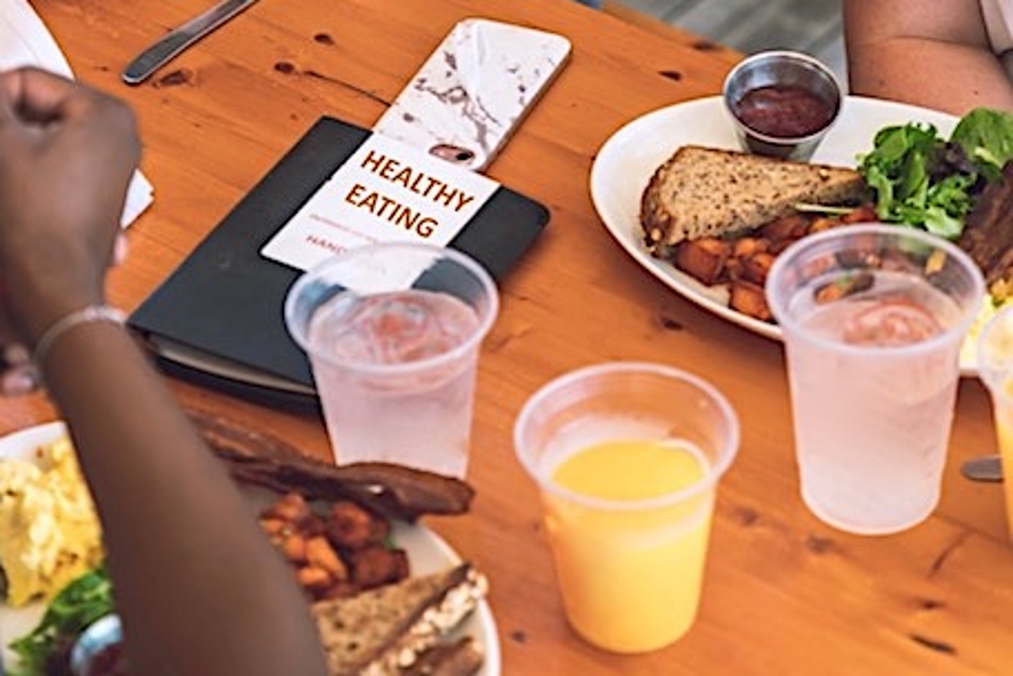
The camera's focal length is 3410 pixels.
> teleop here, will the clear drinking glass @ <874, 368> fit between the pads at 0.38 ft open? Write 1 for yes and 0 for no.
1
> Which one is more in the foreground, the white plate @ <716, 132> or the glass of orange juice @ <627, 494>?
The glass of orange juice
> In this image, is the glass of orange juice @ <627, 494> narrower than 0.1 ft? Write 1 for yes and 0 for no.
0
